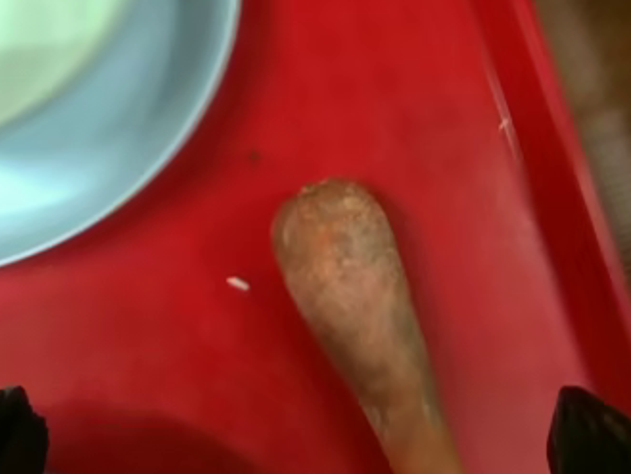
Do you think the surface at (171,89) or the surface at (342,102) is closer to the camera? Reply in plain English. Answer: That's the surface at (171,89).
how much behind the surface at (559,473) is the surface at (495,198)
[centimeters] Reply in plain English. Answer: Looks like 12.5 centimeters.
What's the range from the camera to the surface at (628,463)? [centimeters] Reply in plain English. Answer: Maybe 7.6 centimeters.
For this image, determine the depth of the surface at (495,154). [centimeters] Reply in plain English. Answer: Roughly 22.3 centimeters from the viewpoint.
Give me the range from the camera to the surface at (522,457). [centimeters] Reply in plain English. Answer: 21.6 centimeters from the camera.
Measure how far the surface at (522,457) and the surface at (495,198) are from each other. [centimeters] Reply in plain English. Answer: roughly 8.8 centimeters
